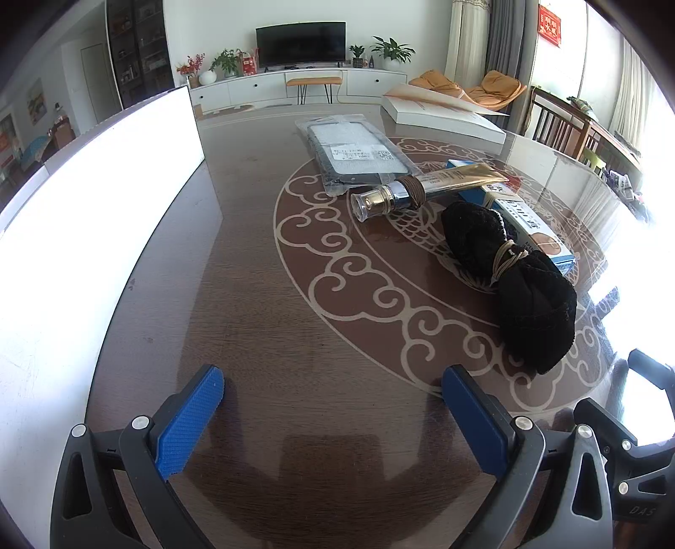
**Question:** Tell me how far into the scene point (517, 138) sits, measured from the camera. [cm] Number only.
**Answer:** 38.3

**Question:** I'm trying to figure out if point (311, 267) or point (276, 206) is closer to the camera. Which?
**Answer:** point (311, 267)

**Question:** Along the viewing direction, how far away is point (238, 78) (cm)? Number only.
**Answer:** 184.3

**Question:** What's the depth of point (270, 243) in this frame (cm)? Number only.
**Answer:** 16.8

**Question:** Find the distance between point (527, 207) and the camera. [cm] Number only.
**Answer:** 16.4

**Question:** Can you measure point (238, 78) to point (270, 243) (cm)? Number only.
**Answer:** 286.3

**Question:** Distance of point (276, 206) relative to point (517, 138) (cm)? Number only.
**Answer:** 55.9

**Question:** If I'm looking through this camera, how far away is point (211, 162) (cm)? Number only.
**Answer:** 25.5

